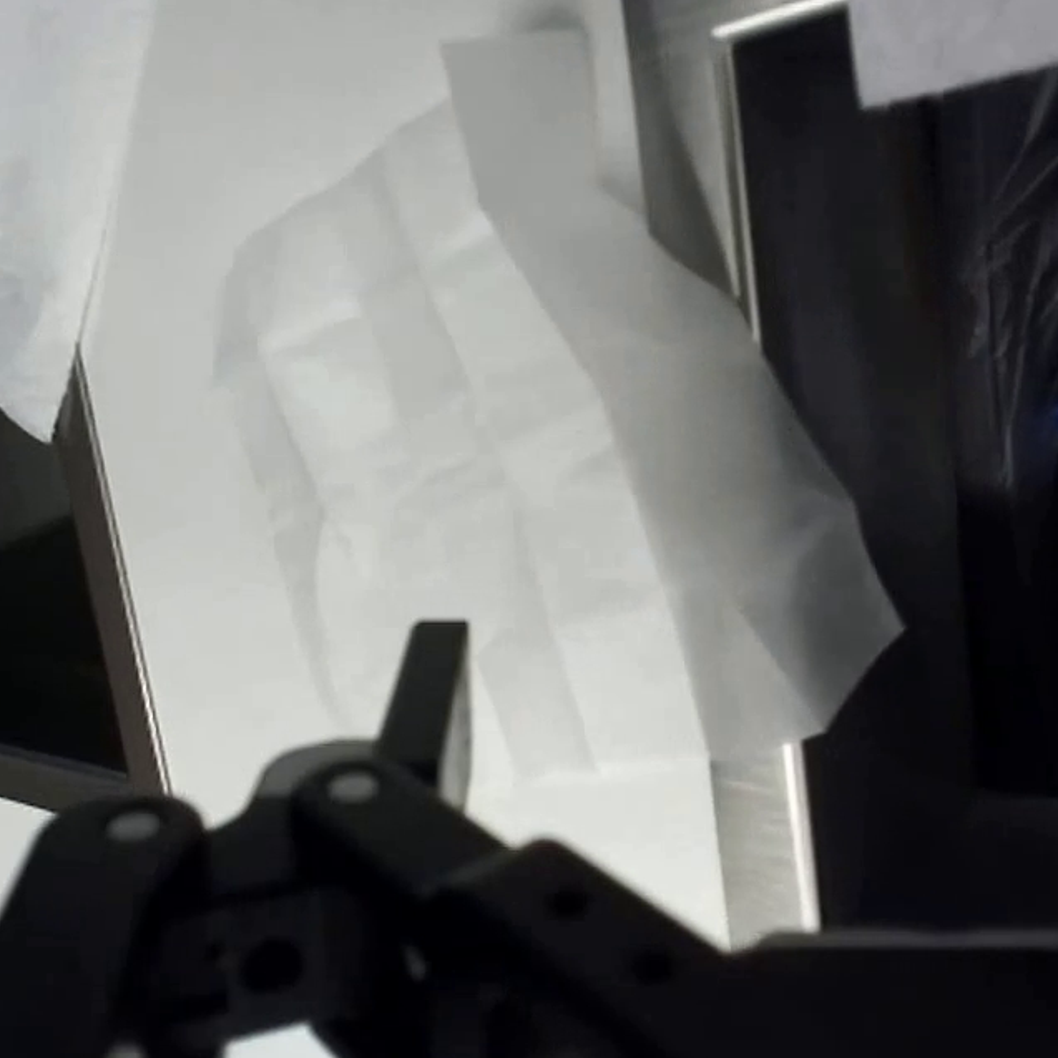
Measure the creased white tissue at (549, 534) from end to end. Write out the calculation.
Physical span ≈ 13.0 cm
Edges: (343, 180), (678, 756)
Span in the image = √((678 − 343)² + (756 − 180)²) = 666 px
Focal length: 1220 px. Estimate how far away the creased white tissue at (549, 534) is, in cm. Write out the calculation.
Depth = focal length × physical span / span in the image = 1220 × 13.0 / 666 = 23.8 cm
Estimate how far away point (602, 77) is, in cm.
20.0
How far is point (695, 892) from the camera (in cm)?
22.8
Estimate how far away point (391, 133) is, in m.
0.23
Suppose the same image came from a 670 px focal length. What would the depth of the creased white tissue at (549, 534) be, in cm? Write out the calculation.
Depth = focal length × physical span / span in the image = 670 × 13.0 / 666 = 13.1 cm
